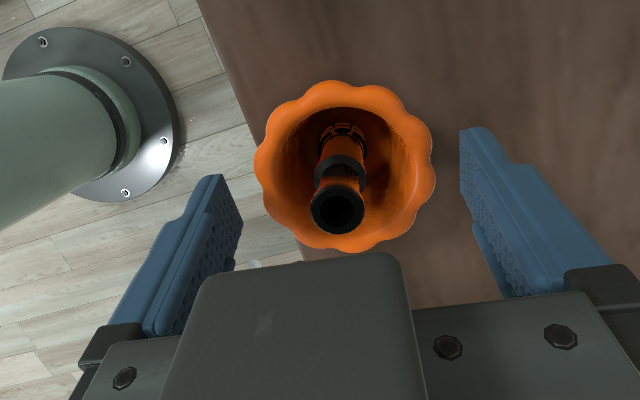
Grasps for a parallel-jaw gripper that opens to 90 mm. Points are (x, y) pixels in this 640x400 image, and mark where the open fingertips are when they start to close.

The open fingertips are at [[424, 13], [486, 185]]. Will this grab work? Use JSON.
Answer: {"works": false, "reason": "misses"}

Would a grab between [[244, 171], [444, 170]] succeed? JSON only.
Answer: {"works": true}

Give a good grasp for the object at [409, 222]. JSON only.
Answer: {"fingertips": [[299, 80], [383, 252]]}

